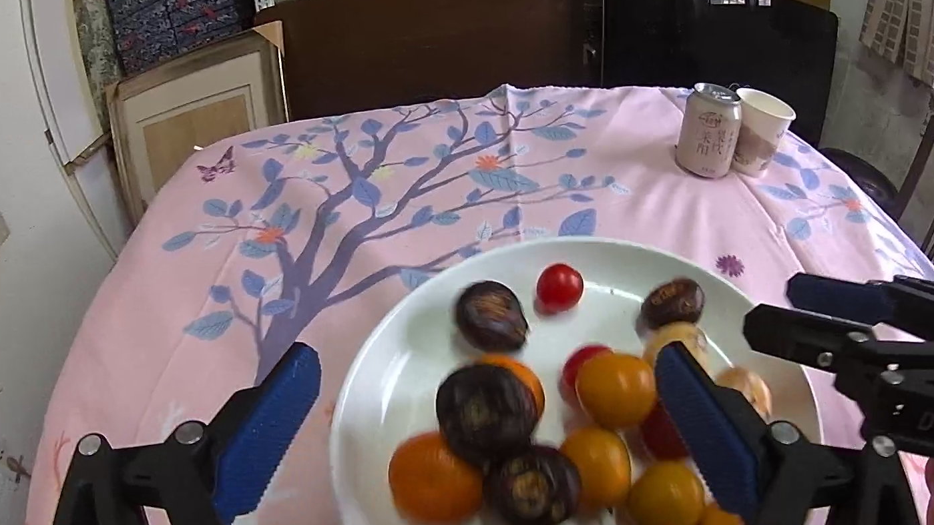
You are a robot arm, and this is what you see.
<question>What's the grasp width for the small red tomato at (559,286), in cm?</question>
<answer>around 3.0 cm</answer>
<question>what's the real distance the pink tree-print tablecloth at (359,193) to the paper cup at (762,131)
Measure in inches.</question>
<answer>around 16.6 in</answer>
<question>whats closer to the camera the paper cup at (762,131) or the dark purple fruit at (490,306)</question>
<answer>the dark purple fruit</answer>
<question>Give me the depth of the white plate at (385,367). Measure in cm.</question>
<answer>around 20.8 cm</answer>
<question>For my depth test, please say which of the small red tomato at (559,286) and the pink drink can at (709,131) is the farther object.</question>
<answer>the pink drink can</answer>
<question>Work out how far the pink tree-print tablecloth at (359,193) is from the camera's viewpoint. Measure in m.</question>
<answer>around 0.385 m</answer>
